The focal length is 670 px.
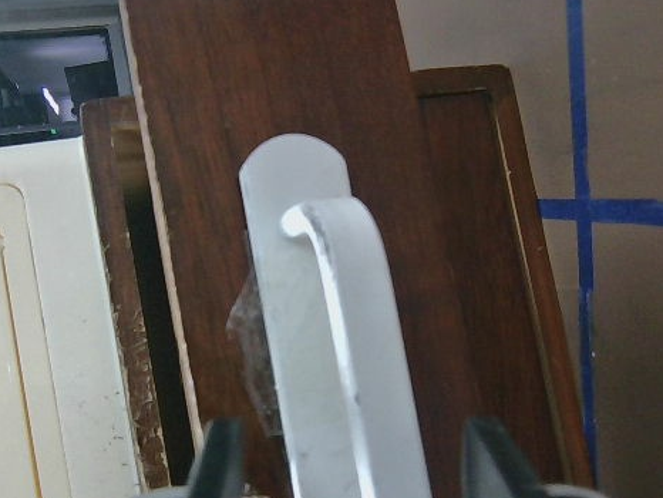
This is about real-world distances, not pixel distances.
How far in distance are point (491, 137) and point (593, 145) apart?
0.175 feet

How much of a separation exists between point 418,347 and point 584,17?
0.17 meters

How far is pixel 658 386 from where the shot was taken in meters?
0.28

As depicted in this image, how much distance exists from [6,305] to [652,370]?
0.27 metres

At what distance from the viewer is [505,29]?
0.34 metres

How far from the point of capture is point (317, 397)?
0.17 metres

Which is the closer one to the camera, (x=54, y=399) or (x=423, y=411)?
(x=423, y=411)

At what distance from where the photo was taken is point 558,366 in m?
0.32

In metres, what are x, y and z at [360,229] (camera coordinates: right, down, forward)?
(0.006, -0.004, 0.148)

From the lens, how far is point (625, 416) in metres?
0.29

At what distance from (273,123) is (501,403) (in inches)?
7.62

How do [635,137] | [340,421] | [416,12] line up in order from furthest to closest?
1. [416,12]
2. [635,137]
3. [340,421]

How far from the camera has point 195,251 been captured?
17.3 centimetres

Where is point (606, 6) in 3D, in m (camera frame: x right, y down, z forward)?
(0.108, -0.095, 0.271)

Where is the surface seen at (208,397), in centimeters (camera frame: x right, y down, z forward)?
(-3.2, 3.8, 17.0)

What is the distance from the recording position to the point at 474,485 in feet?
0.49

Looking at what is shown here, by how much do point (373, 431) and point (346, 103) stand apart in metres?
0.10

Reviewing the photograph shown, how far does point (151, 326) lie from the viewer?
0.902ft

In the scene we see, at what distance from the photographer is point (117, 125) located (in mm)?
283

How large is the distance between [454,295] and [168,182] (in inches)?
3.41

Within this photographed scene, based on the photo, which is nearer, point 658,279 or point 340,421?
point 340,421

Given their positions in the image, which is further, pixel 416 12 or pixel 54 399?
pixel 416 12

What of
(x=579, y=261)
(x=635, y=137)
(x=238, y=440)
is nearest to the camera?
(x=238, y=440)
